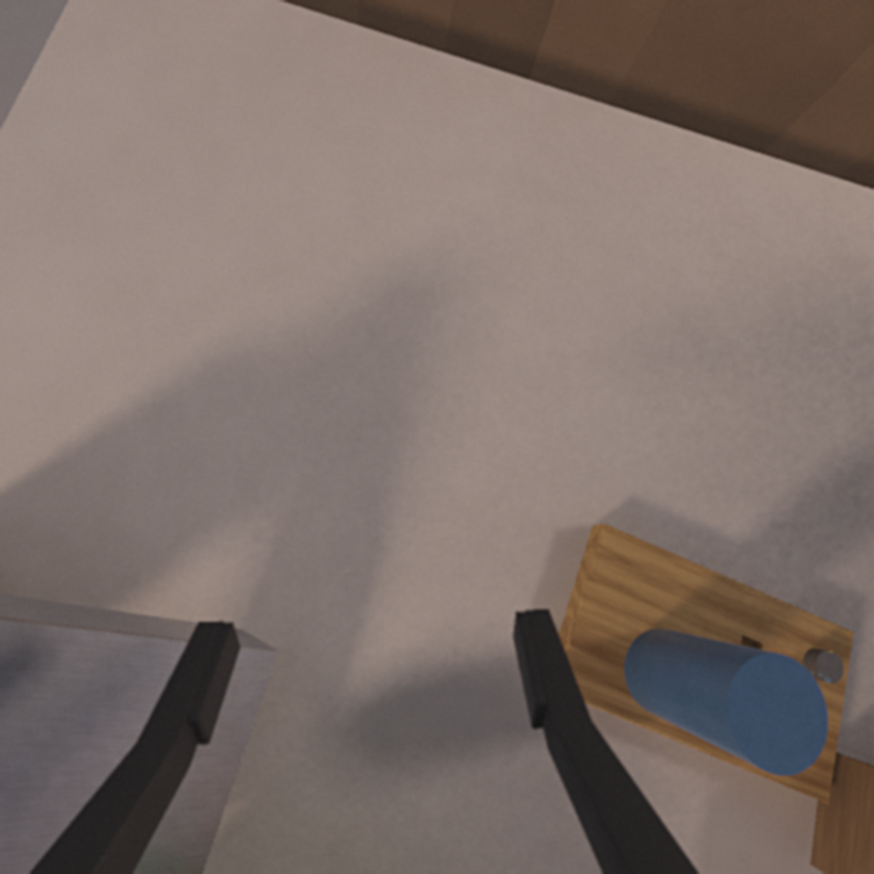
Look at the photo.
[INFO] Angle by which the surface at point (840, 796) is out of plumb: 0°
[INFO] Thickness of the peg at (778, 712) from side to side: 4 cm
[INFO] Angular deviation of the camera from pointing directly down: 16°
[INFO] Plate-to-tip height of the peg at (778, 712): 6 cm
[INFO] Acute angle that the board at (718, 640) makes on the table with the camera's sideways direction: 22°
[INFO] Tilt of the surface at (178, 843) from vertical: 52°
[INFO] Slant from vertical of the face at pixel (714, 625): 90°
